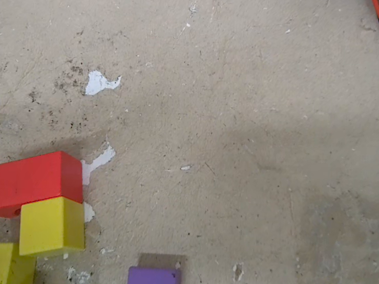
Need depth of the surface at 87,130 from the camera. A rough figure will do. Reply in plain English. Close to 11 in.
depth of the surface at 3,2
A rough figure will do. Reply in plain English. Maybe 13 in.
Find which of the surface at 60,99 and the surface at 341,172 lies farther from the camera. Reply in plain English. The surface at 60,99 is further away.
